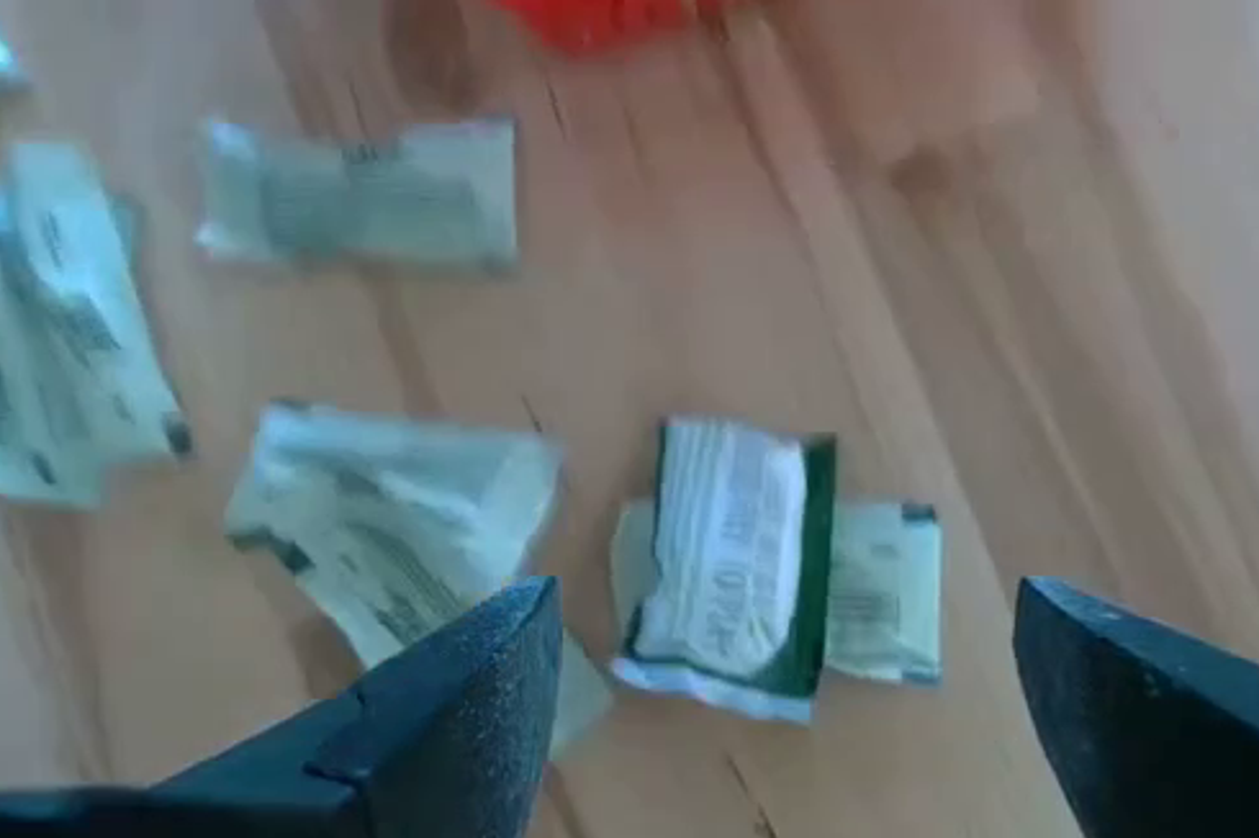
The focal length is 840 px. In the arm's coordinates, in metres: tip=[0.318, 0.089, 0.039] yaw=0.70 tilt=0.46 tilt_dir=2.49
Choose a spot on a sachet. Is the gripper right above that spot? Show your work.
Sachet: at (736, 559)
Going straight down, the gripper lands at: (801, 592)
Offset right in the image ≈ -0.011 m
Offset up in the image ≈ 0.005 m
Image right, in the arm's axes = (cos(yaw), sin(yaw)) = (cos(0.70), sin(0.70)) = (0.765, 0.644)
Image up, in the arm's axes = (-sin(yaw), cos(yaw)) = (-0.644, 0.765)
Move = offset right × image right + offset up × image up = -0.011 × (0.765, 0.644) + 0.005 × (-0.644, 0.765) = (-0.012, -0.003) m
Goal = tip + move = (0.318, 0.089) + (-0.012, -0.003) = (0.306, 0.086) m
Distance to move = √((-0.012)² + (-0.003)²) = 0.012 m
Lined up (within 0.02 m)? 0.012 < 0.02, so yes
